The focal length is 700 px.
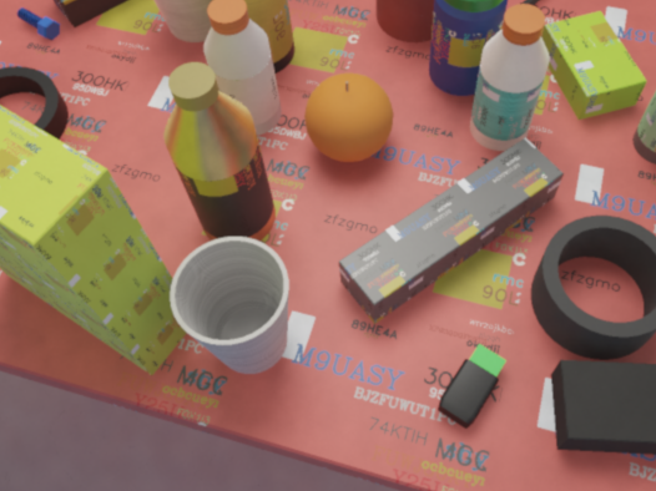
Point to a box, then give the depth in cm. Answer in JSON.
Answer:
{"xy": [61, 229], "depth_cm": 36.7}

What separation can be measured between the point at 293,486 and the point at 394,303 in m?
0.797

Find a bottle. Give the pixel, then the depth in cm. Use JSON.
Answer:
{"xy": [217, 156], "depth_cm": 47.8}

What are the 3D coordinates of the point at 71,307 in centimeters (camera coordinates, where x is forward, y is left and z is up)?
(48.6, 17.4, -4.2)

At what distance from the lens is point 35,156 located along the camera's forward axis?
1.249 ft

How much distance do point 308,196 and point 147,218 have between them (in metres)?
0.138

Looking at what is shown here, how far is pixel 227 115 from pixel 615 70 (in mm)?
354

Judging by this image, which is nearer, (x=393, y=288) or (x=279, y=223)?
(x=393, y=288)

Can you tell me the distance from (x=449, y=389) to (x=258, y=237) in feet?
0.650

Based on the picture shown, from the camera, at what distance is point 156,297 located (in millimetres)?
485

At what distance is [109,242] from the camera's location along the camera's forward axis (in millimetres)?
408

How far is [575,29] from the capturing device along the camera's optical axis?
0.634 meters

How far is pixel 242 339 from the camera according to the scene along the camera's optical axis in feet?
1.464

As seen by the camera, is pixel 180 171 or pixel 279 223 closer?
pixel 180 171

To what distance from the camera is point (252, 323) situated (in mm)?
549

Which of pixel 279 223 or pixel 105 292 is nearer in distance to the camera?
pixel 105 292

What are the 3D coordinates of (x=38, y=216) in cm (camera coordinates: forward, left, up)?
(36.3, 14.7, 1.5)

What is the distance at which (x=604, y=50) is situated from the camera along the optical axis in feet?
2.033

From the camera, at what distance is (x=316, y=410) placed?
1.698 feet
